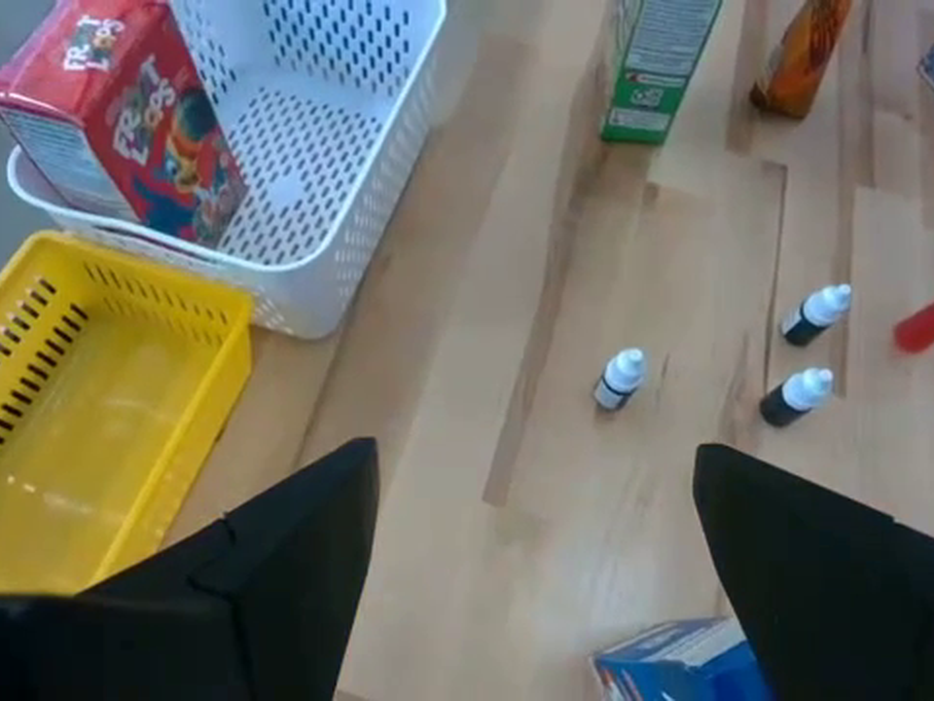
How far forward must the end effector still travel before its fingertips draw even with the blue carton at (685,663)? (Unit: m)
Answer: The blue carton at (685,663) is 0.045 metres ahead.
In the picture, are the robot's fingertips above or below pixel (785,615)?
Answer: The robot's fingertips appear above pixel (785,615) in the picture.
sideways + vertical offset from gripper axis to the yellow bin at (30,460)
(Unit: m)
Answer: It's 0.226 metres to the left and 0.092 metres down in the gripper's frame.
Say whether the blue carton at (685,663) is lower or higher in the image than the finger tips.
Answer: The blue carton at (685,663) is lower in the image.
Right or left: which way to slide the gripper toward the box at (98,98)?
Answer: That's left.
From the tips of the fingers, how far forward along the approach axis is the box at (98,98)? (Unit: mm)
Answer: 156 millimetres.
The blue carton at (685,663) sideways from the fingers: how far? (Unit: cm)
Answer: Best guess: 4.9 centimetres to the right.
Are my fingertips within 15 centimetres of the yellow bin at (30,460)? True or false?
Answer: false
